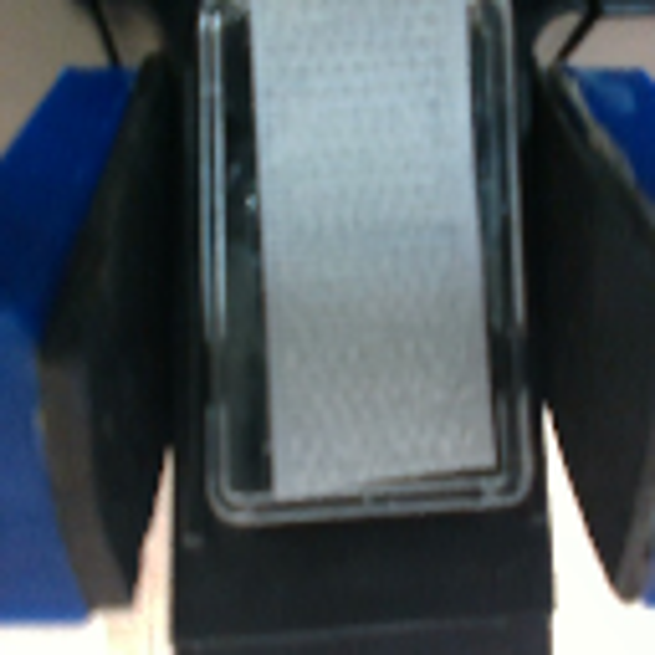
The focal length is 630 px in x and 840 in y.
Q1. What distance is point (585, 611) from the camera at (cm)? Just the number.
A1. 21.7

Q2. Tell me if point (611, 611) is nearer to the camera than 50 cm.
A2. yep

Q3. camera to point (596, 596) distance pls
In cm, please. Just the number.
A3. 21.8

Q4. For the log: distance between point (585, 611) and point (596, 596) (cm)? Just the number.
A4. 0.5

